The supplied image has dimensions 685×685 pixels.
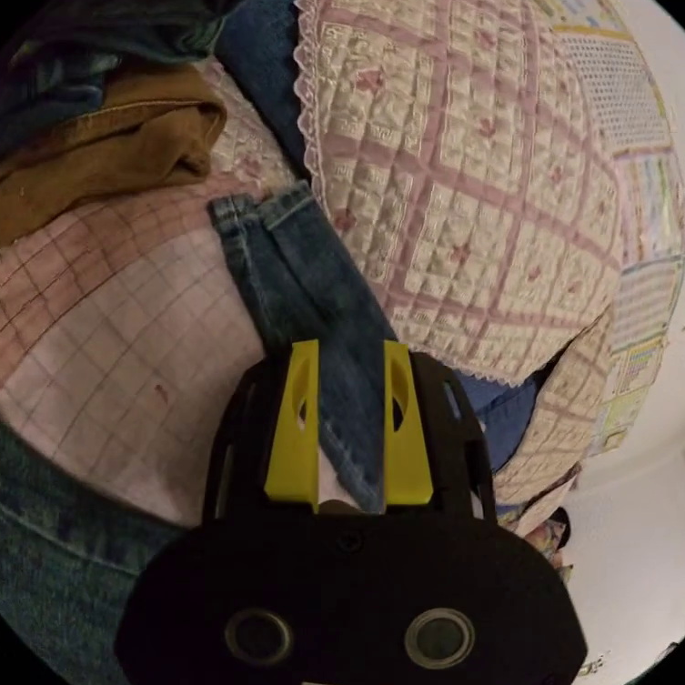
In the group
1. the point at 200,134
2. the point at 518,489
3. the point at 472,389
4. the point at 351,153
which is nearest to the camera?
the point at 200,134

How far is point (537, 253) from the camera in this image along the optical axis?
0.476 metres

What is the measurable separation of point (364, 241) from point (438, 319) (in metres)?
0.233

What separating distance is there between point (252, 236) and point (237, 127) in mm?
231

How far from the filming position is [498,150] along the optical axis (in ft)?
1.168

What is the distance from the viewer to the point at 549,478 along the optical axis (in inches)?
48.32

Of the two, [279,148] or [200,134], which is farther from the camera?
[279,148]

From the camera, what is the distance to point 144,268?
0.164m

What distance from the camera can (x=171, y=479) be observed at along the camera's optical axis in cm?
14.3

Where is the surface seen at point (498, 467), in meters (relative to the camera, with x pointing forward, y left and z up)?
(0.970, -0.719, -0.581)

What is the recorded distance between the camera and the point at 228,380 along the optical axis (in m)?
0.216

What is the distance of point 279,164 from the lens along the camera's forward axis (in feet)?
1.262

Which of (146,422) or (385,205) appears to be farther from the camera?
(385,205)

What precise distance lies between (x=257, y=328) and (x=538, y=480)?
185.0cm

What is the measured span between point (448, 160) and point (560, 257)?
416 millimetres

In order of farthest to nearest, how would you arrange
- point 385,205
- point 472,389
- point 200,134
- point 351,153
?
point 472,389
point 385,205
point 351,153
point 200,134

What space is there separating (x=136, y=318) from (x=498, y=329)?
0.680 meters

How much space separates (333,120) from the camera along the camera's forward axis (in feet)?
1.061

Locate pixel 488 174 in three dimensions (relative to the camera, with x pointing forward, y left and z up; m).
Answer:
(0.378, -0.276, 0.324)

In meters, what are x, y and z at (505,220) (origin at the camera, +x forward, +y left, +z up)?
(0.428, -0.334, 0.253)

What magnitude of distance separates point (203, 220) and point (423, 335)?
482 millimetres

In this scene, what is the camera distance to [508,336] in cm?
58.3

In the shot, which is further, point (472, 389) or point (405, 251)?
point (472, 389)
